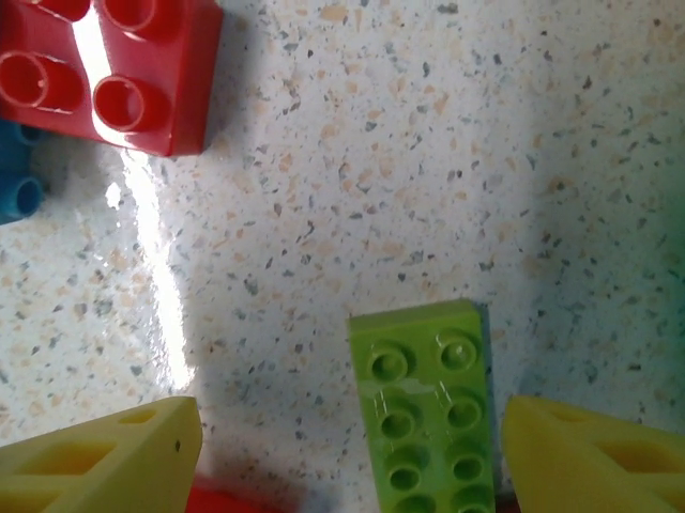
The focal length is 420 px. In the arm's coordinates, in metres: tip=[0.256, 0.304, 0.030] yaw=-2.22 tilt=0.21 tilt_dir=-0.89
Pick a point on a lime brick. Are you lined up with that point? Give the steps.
Lime brick: pixel (428, 417)
Spot straight below the gripper: (348, 393)
Gap right in the image ≈ 0.020 m
Gap up in the image ≈ -0.008 m
Image right, in the arm's axes = (cos(yaw), sin(yaw)) = (cos(-2.22), sin(-2.22)) = (-0.605, -0.797)
Image up, in the arm's axes = (-sin(yaw), cos(yaw)) = (0.797, -0.605)
Move = gap right × image right + gap up × image up = 0.020 × (-0.605, -0.797) + (-0.008) × (0.797, -0.605) = (-0.018, -0.011) m
Target = tip + move = (0.256, 0.304) + (-0.018, -0.011) = (0.238, 0.293) m
Length of the move = √((-0.018)² + (-0.011)²) = 0.021 m
Lined up (within 0.02 m)? 0.021 ≥ 0.02, so no
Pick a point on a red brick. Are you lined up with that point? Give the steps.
Red brick: pixel (107, 64)
Spot straight below the gripper: (348, 393)
Gap right in the image ≈ -0.042 m
Gap up in the image ≈ 0.072 m
Image right, in the arm's axes = (cos(yaw), sin(yaw)) = (cos(-2.22), sin(-2.22)) = (-0.605, -0.797)
Image up, in the arm's axes = (-sin(yaw), cos(yaw)) = (0.797, -0.605)
Move = gap right × image right + gap up × image up = -0.042 × (-0.605, -0.797) + 0.072 × (0.797, -0.605) = (0.083, -0.010) m
Target = tip + move = (0.256, 0.304) + (0.083, -0.010) = (0.339, 0.294) m
Length of the move = √(0.083² + (-0.010)²) = 0.084 m
Lined up (within 0.02 m)? 0.084 ≥ 0.02, so no
